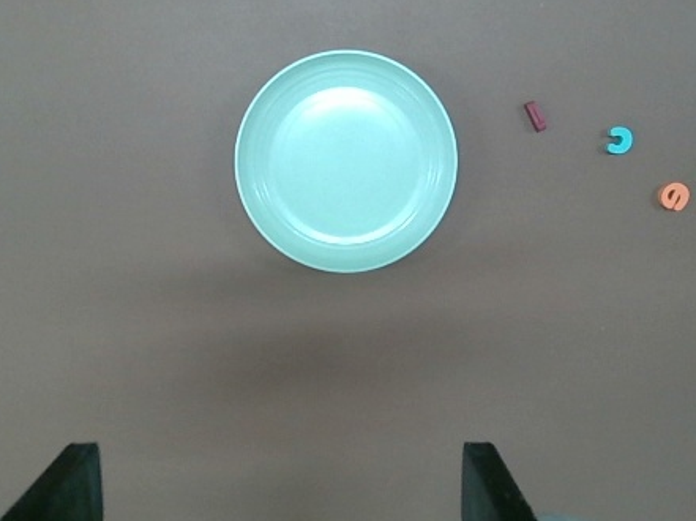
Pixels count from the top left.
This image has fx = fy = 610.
Question: Can I get the width of the green plate at column 346, row 147 in m? No need to be exact. Answer in JSON.
Answer: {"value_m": 0.20}

Question: Checking: how far is the green plate at column 346, row 147 from my camera right now in m? No need to be exact. Answer in JSON.
Answer: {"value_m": 0.56}

